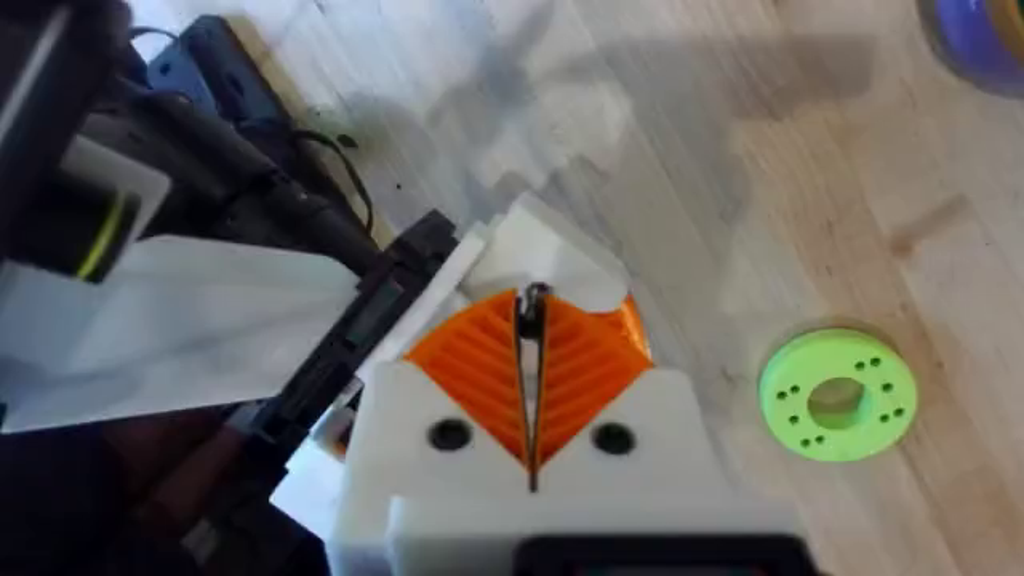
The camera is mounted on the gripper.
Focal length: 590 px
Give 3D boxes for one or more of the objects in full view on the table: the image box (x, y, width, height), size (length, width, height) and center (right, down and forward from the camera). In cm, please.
lime green plastic disc: [758, 328, 159, 134], [8.9, 8.7, 2.1], [20.5, 6.6, 37.3] cm

